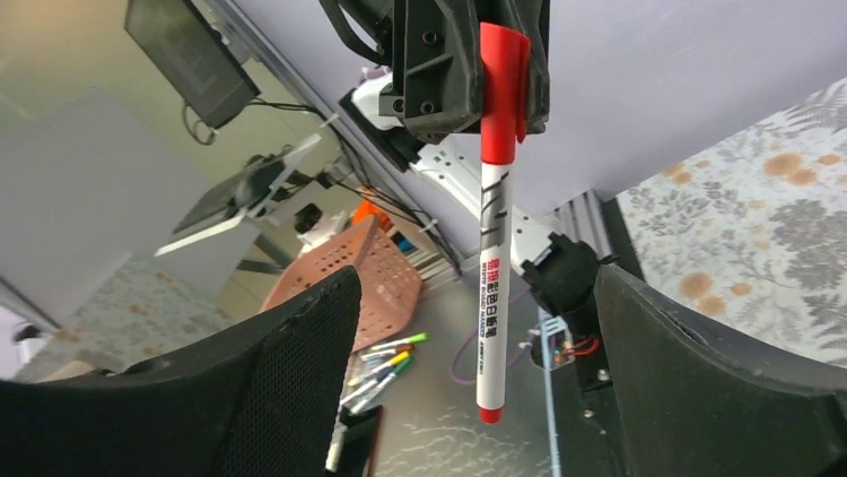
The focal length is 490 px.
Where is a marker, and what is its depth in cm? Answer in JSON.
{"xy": [504, 44], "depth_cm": 14.1}
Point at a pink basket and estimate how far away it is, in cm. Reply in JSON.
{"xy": [393, 298], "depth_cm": 90.7}
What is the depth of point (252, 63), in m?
0.776
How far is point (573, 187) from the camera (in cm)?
89.5
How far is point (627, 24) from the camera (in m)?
0.730
